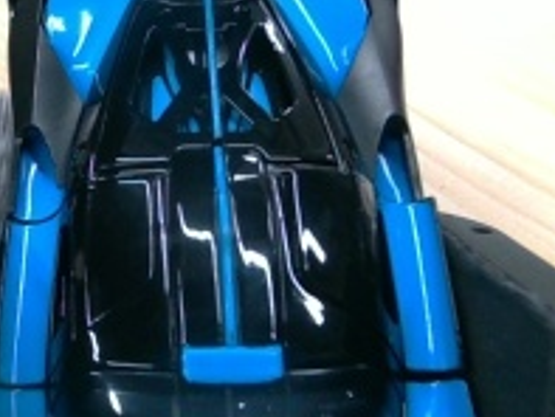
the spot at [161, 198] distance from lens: 0.082 m
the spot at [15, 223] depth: 0.079 m
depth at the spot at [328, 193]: 0.086 m
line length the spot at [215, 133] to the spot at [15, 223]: 0.030 m
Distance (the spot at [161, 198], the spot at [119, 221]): 0.007 m
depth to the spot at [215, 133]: 0.085 m
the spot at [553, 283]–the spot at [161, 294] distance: 0.047 m
